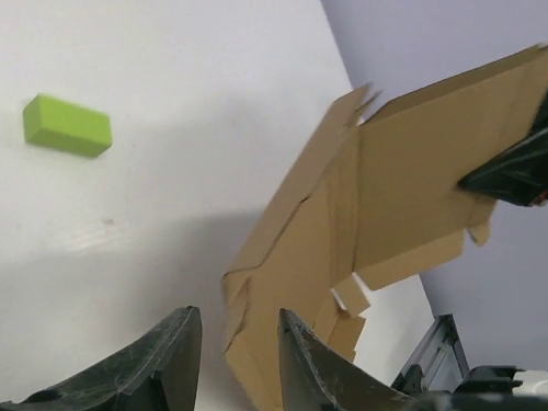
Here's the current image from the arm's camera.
To push the cardboard at (369, 205) off the farther of the photo's left and right edges, which side of it do I poke, right or left?
Right
From the viewpoint of someone looking out from the camera, is the small green block at (60, 125) on their left or right?
Left
Dragging the small green block at (60, 125) to the right in the image: away from the centre or toward the centre?
Toward the centre
Suppose you stand behind the camera facing the same way. Which shoulder, right or left, is the cardboard at (369, 205) closer to?
Right
